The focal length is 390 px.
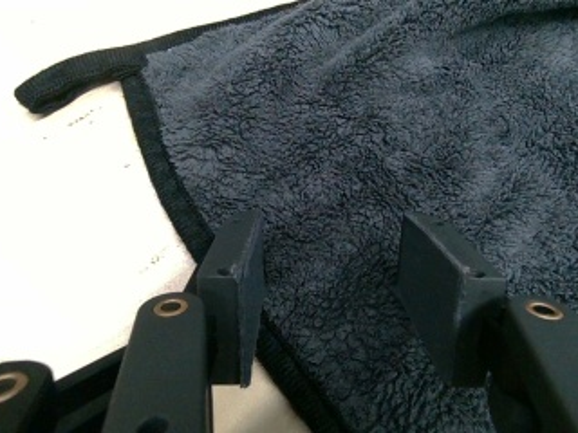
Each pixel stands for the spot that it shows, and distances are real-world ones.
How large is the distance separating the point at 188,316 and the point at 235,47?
0.356ft

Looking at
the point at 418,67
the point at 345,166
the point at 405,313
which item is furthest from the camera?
the point at 418,67

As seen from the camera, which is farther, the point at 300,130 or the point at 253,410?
the point at 300,130

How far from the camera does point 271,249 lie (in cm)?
9.9

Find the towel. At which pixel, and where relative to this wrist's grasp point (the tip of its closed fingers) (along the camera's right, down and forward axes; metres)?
(459,118), offset (0.044, -0.040, 0.014)

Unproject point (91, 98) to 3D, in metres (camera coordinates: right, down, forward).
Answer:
(-0.070, -0.042, 0.141)

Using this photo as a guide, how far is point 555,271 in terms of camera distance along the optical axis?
97 millimetres

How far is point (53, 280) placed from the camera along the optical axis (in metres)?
0.114

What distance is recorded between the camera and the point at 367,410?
85 mm

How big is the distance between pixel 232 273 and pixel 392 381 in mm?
45

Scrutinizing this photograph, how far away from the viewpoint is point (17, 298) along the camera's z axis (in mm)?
112

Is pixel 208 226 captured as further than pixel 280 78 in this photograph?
No

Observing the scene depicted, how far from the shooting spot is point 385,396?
0.085 m

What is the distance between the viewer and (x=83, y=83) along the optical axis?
0.143 meters

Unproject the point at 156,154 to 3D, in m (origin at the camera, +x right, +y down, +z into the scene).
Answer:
(-0.044, -0.021, 0.131)

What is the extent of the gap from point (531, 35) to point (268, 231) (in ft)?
0.456

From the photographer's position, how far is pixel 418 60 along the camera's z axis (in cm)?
14.1

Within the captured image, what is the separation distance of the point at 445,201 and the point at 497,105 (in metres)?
0.050
